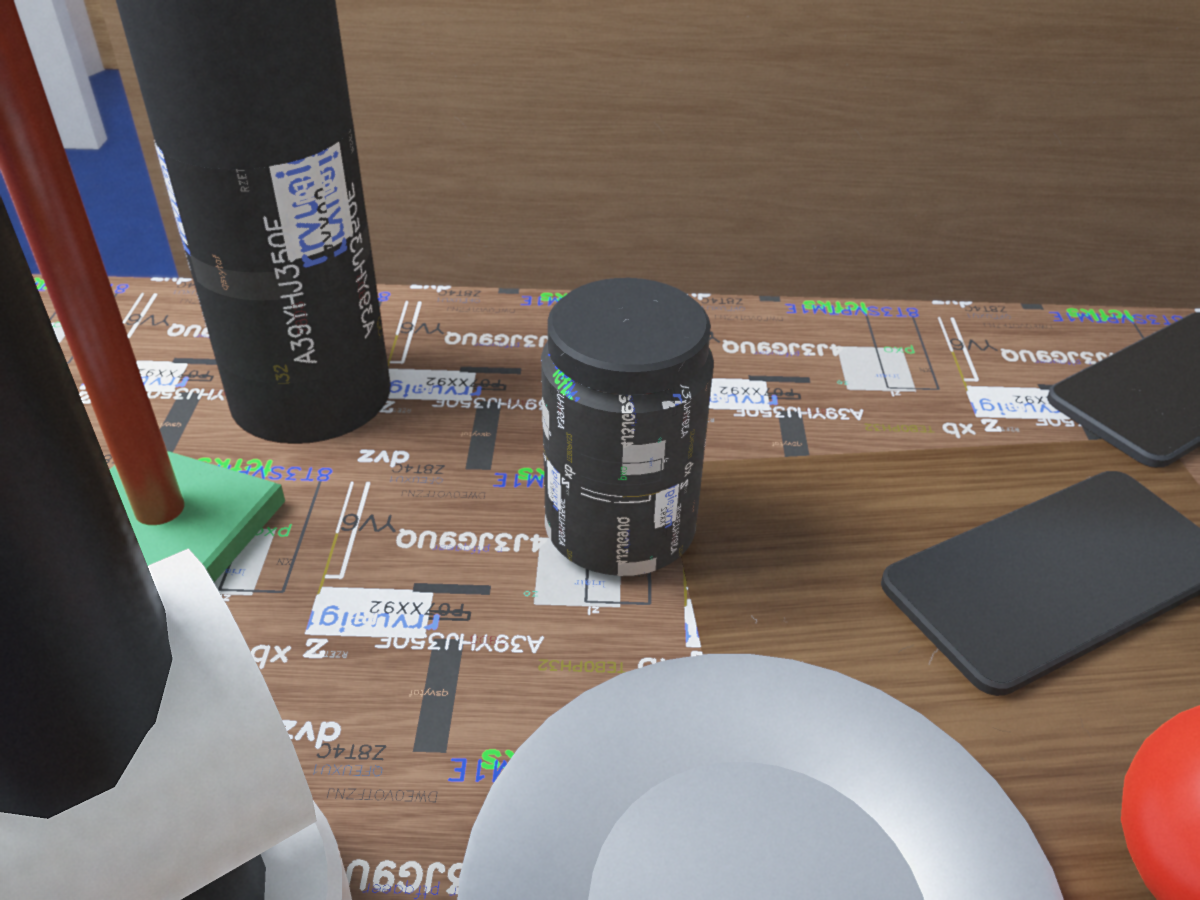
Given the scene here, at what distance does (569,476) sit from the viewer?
0.44 m

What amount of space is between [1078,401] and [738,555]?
8.90 inches

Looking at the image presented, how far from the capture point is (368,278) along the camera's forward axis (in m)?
0.52

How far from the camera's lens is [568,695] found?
1.415ft

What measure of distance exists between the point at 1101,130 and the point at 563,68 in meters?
0.44

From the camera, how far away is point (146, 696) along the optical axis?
24.2cm

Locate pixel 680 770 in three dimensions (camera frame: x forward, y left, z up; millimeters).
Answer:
(400, -31, -123)

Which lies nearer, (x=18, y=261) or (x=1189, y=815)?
(x=18, y=261)

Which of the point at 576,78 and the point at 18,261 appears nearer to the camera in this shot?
the point at 18,261

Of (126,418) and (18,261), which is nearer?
(18,261)

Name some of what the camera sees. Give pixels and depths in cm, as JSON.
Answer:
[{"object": "jar", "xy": [624, 423], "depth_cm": 41.4}]

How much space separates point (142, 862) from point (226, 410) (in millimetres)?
354

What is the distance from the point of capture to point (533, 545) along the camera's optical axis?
0.49 metres

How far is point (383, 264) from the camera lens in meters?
0.95

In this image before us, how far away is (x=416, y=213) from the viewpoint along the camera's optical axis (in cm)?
91.4

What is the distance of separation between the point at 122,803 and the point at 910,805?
0.27 meters

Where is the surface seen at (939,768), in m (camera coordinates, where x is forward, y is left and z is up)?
(0.394, -0.128, -0.120)

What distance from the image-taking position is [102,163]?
7.827ft
